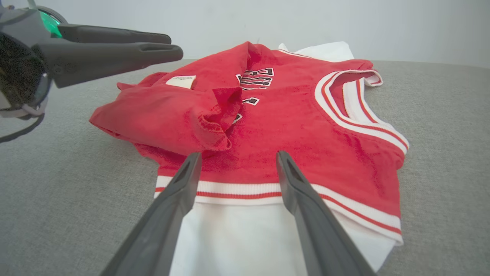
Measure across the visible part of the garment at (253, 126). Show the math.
Real size: about 25.8 cm
Edge pixels: (116, 99), (404, 156)
Size in the image = sqrt((404 - 116)^2 + (156 - 99)^2) = 294 px
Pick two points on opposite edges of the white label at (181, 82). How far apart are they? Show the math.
Real size: about 2.9 cm
Edge pixels: (166, 82), (193, 82)
Size in the image = 193 - 166 = 27 px
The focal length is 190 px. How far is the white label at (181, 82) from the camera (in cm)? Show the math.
Distance from the camera = focal length * real size / size in the image = 190 * 2.9 / 27 = 20.4 cm
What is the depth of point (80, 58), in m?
0.11
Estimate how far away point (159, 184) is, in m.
0.15
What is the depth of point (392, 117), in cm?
18.9
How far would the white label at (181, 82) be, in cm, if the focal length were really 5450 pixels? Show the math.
Distance from the camera = focal length * real size / size in the image = 5450 * 2.9 / 27 = 585.4 cm
